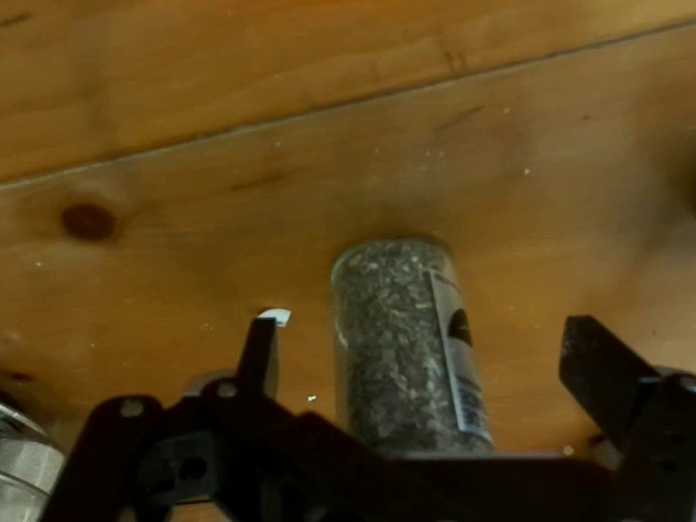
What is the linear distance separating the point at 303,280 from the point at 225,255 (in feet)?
0.097

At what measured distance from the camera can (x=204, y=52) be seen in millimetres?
121

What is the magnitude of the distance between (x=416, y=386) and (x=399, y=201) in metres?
0.055

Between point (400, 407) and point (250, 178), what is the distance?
0.076m

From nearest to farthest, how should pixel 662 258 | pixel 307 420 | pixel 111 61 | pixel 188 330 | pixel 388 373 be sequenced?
1. pixel 307 420
2. pixel 111 61
3. pixel 388 373
4. pixel 662 258
5. pixel 188 330

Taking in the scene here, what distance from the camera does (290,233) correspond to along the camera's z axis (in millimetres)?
171

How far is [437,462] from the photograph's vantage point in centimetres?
9.5

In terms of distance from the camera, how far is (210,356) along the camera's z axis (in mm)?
229

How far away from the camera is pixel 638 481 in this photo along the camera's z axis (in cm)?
8.1

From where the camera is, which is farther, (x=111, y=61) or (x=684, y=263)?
(x=684, y=263)

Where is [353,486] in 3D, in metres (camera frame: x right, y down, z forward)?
(0.001, 0.034, 0.080)

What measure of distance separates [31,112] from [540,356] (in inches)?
8.50

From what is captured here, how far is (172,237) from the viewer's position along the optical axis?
0.169 m

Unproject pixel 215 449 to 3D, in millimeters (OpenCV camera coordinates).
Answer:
(-28, 40, 112)

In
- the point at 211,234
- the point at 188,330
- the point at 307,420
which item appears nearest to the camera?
the point at 307,420

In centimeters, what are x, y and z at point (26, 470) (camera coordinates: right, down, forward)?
(-14.6, 9.6, 23.5)

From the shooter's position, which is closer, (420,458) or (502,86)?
(420,458)

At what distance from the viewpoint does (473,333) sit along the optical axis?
0.224 metres

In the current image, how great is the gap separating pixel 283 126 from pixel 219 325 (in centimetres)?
10.1

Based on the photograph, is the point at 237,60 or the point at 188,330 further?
the point at 188,330

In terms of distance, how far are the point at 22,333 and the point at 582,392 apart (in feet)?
0.670

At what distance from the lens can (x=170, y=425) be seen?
0.108 meters

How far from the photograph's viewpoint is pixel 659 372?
13.0 cm
